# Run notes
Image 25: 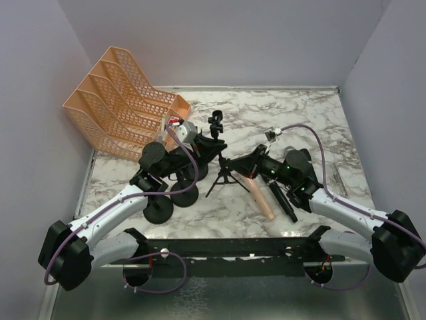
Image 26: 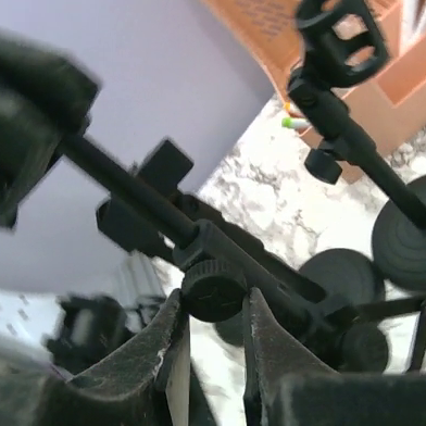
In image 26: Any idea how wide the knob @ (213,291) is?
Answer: 2.1 centimetres
